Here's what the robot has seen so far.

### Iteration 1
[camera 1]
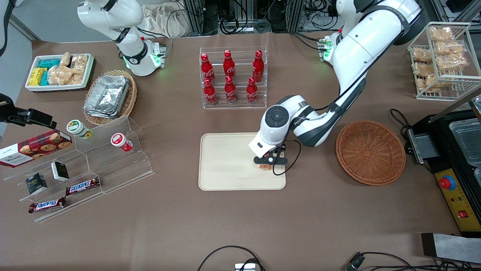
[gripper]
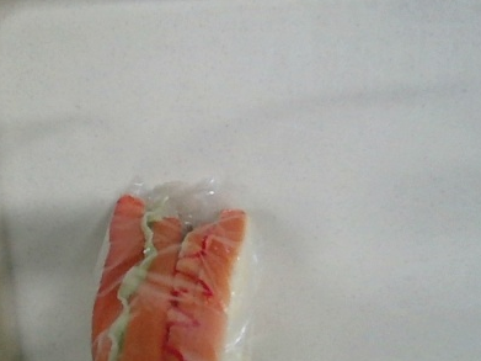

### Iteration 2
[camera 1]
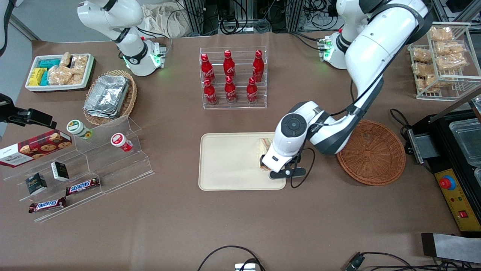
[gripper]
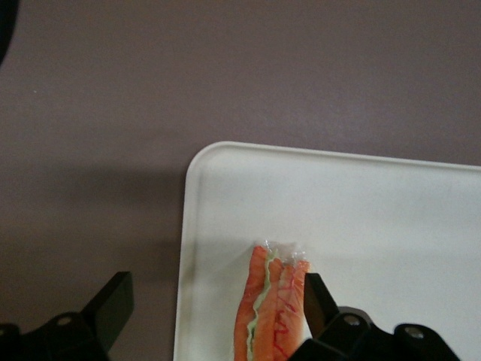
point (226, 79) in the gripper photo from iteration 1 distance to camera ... 20.6 cm
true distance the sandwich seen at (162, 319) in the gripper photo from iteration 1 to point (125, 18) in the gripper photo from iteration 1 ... 13.1 cm
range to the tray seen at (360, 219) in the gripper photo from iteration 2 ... 26.0 cm
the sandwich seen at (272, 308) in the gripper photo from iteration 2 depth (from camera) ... 20.4 cm
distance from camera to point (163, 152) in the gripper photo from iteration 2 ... 25.1 cm
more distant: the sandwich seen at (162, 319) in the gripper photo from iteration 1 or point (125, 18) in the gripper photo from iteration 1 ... point (125, 18) in the gripper photo from iteration 1
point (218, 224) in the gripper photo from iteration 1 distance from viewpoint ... 16.8 cm
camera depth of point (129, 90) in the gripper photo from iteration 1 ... 20.1 cm
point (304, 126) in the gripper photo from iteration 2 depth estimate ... 25.2 cm
